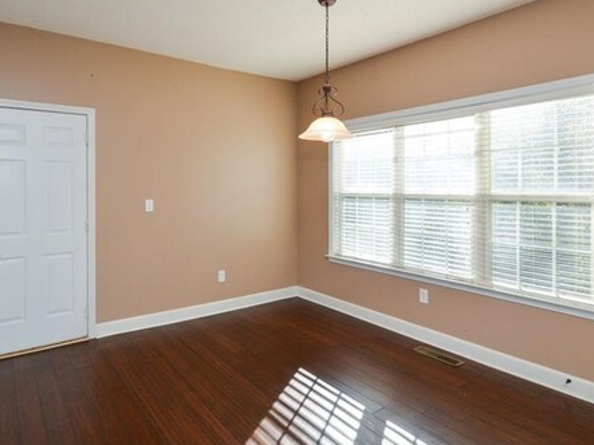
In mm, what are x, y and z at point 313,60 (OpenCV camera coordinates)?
(172, -1806, 4309)

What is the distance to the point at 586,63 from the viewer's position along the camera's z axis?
2.75m

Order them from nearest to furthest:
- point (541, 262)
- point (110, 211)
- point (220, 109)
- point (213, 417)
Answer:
point (213, 417), point (541, 262), point (110, 211), point (220, 109)

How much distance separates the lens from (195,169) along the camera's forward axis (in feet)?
14.2

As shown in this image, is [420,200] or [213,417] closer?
[213,417]

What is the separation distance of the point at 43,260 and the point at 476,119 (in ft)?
13.1

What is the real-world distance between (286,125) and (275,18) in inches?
79.2

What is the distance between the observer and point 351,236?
4.58 metres

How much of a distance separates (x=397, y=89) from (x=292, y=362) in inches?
110

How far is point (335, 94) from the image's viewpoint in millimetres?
4638

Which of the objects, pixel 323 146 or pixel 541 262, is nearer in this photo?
pixel 541 262

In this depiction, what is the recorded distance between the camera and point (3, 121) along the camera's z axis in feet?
10.4

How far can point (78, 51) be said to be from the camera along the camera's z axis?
3.50m

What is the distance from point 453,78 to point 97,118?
130 inches

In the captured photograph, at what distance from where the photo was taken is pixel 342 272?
15.3 ft

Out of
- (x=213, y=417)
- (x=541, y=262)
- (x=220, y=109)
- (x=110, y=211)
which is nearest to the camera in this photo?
(x=213, y=417)

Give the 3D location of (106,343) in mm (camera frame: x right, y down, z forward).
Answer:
(-1793, 1135, 3628)

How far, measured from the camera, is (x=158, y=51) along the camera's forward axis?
390 cm

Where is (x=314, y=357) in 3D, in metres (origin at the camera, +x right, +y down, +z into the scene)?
(0.14, 1.17, 3.48)

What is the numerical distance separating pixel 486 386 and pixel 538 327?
595 mm

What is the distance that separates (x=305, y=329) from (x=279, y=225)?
1.51 meters

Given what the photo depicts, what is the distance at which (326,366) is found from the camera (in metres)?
3.30

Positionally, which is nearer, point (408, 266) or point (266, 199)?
point (408, 266)
